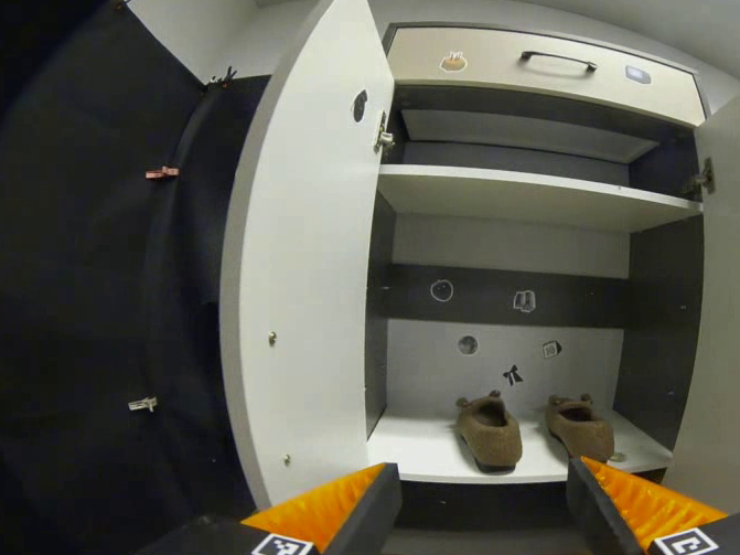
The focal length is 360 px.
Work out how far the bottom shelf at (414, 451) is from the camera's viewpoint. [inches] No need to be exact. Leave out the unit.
19
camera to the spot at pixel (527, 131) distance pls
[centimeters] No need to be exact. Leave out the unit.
57
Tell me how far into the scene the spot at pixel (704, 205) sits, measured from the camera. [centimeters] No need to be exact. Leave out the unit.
32
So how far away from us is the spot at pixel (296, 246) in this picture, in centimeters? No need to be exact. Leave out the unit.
25
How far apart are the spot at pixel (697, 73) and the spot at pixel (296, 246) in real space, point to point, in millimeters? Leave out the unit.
736
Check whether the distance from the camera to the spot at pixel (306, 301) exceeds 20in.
No
